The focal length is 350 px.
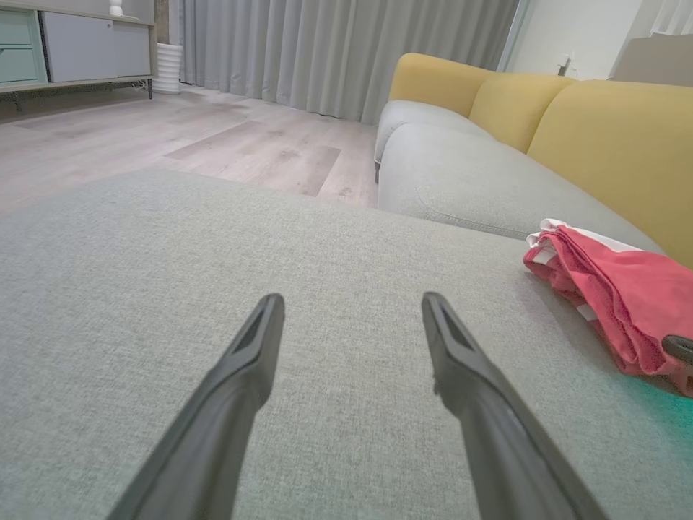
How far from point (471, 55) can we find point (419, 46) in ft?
1.593

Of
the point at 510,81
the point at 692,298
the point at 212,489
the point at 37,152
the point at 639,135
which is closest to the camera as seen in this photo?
the point at 212,489

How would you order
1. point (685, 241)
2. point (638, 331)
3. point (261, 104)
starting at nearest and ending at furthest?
point (638, 331), point (685, 241), point (261, 104)

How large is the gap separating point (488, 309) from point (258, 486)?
21.4cm

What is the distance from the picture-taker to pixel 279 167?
5.924 feet

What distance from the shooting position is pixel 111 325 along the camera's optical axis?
213 mm

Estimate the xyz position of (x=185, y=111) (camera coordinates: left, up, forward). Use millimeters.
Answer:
(1137, 1051, 2530)

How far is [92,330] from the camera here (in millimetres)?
208

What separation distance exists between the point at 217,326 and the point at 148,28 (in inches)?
119.83

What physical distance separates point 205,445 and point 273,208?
0.365 metres

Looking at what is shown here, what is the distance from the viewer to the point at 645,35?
1.479m

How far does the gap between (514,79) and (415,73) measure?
0.842m

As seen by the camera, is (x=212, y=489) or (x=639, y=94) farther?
(x=639, y=94)

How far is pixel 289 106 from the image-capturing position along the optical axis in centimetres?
360.2

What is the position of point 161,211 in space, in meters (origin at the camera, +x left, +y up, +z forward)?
(0.185, 0.048, 0.354)

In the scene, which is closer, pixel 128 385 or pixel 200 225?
pixel 128 385

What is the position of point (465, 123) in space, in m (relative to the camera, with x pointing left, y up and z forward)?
(-0.651, 0.740, 1.934)

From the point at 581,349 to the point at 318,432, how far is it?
0.214 metres

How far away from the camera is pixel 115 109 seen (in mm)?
2233

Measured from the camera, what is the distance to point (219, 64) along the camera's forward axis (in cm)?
352.6

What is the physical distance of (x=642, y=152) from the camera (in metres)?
0.902

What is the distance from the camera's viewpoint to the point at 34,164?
1296 millimetres
